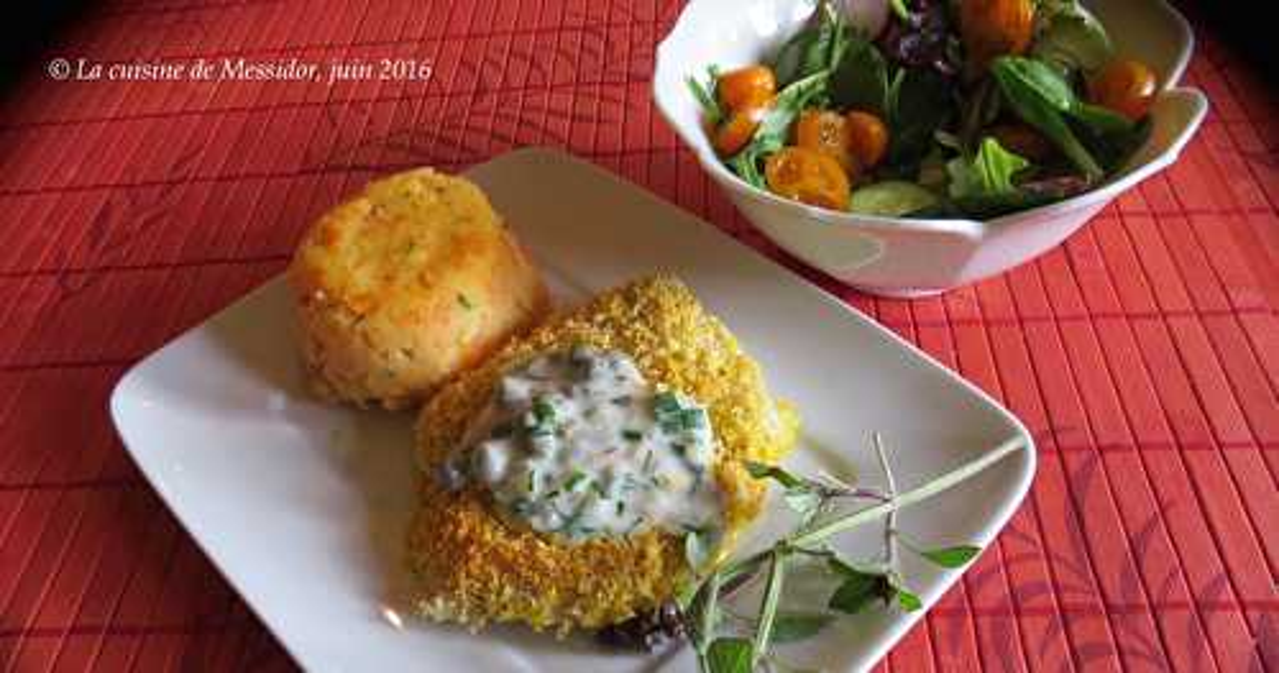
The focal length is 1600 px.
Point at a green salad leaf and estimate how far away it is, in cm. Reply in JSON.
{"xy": [1044, 106], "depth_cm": 55.4}
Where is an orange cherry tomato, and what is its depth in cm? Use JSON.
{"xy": [807, 177], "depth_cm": 55.3}
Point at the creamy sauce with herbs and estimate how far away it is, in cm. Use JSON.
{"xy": [592, 451], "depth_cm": 50.7}
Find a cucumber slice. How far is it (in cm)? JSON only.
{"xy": [891, 198], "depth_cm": 56.1}
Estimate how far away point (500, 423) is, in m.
0.517
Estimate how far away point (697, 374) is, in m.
0.533
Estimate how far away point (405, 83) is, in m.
0.747
